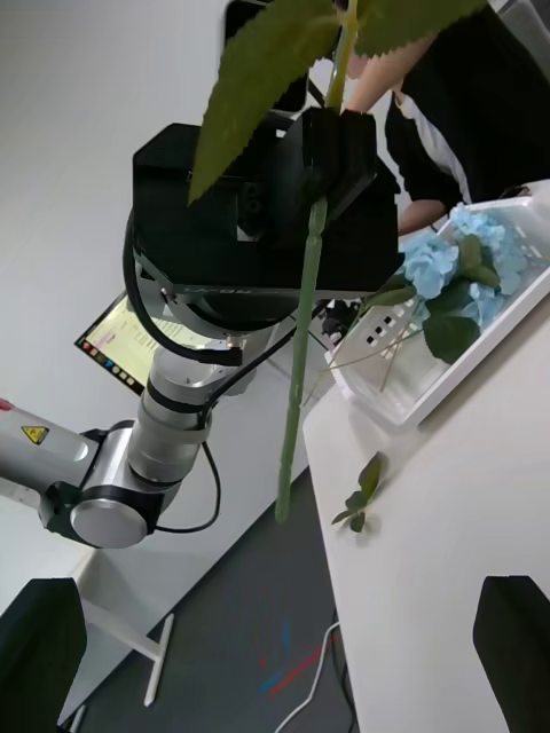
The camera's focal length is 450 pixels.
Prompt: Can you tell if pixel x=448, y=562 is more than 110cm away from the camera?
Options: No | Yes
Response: No

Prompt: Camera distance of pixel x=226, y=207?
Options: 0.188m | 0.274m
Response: 0.188m

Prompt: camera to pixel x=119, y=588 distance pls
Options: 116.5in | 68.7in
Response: 116.5in

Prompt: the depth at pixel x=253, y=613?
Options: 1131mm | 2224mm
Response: 2224mm

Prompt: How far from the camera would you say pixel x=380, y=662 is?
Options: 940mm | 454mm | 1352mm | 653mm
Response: 454mm

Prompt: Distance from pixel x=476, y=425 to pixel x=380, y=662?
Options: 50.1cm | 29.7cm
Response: 29.7cm

